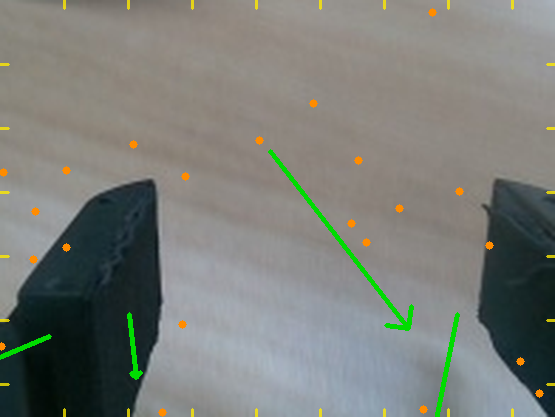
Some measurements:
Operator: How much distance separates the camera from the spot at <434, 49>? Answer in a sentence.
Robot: Its depth is about 179 mm.
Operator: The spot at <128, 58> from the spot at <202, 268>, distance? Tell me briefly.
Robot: 77 mm or so.
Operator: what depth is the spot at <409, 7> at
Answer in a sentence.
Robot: I'd say 190 mm.
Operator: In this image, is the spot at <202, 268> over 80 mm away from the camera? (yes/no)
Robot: yes
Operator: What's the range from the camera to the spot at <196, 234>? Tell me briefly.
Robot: 152 mm, roughly.
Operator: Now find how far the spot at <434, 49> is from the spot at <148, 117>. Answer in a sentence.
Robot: I get 85 mm.
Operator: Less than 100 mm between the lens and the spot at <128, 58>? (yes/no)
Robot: no
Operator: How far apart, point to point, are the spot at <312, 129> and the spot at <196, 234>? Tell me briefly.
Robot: Looks like 43 mm.
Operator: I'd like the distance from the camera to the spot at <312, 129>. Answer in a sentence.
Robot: I'd say 166 mm.
